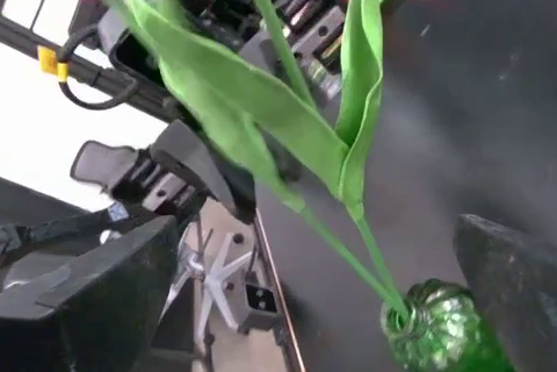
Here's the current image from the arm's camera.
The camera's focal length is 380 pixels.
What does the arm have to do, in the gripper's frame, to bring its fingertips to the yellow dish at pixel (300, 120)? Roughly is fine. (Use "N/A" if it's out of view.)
N/A
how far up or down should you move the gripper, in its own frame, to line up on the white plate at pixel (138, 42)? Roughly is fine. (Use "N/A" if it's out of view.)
N/A
